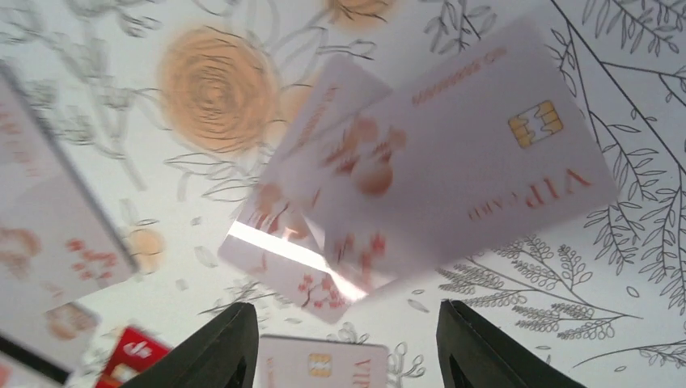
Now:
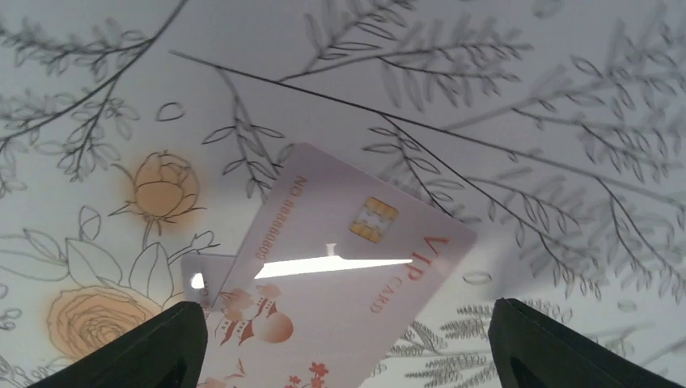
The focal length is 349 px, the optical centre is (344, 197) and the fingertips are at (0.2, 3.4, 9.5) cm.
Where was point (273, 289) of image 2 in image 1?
[400, 138]
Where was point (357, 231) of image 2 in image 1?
[514, 126]
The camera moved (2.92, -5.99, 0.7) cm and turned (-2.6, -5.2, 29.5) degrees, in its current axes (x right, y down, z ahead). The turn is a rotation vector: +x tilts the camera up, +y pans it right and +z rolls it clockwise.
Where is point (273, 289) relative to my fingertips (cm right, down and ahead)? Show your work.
Same point in image 1: (400, 138)
Lens distortion: small
Corrected for the turn = (400, 138) rotated by (2.6, 5.2, -29.5) degrees = (391, 93)
Disparity in y = 93 - 289 = -196 px
Pixels from centre = 93 - 197 = -104 px
Depth = (focal length · move down - pixels from centre · move ahead) / disparity = (349 · (-5.99) - (-104) · 0.7) / (-196) = (-2090.51 - (-72.8)) / (-196) = -2017.71 / (-196) = 10.3 cm
Right of the camera = (x - centre x) · depth / focal length = (273 - 344) · 10.3 / 349 = -2.1 cm
Down from the camera = (y - centre y) · depth / focal length = (289 - 197) · 10.3 / 349 = 2.7 cm
From the fingertips = (right, down, depth) - fingertips = (-2.1, 2.7, 10.3) - (0.2, 3.4, 9.5) = (-2.3, -0.7, 0.8) cm
Between the fingers? maybe
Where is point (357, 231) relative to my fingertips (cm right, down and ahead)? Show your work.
Same point in image 1: (514, 126)
Lens distortion: small
Corrected for the turn = (514, 126) rotated by (2.6, 5.2, -29.5) degrees = (491, 19)
Disparity in y = 19 - 231 = -212 px
Pixels from centre = 19 - 197 = -178 px
Depth = (focal length · move down - pixels from centre · move ahead) / disparity = (349 · (-5.99) - (-178) · 0.7) / (-212) = (-2090.51 - (-124.6)) / (-212) = -1965.91 / (-212) = 9.3 cm
Right of the camera = (x - centre x) · depth / focal length = (357 - 344) · 9.3 / 349 = 0.3 cm
Down from the camera = (y - centre y) · depth / focal length = (231 - 197) · 9.3 / 349 = 0.9 cm
From the fingertips = (right, down, depth) - fingertips = (0.3, 0.9, 9.3) - (0.2, 3.4, 9.5) = (0.1, -2.5, -0.2) cm
Between the fingers? no
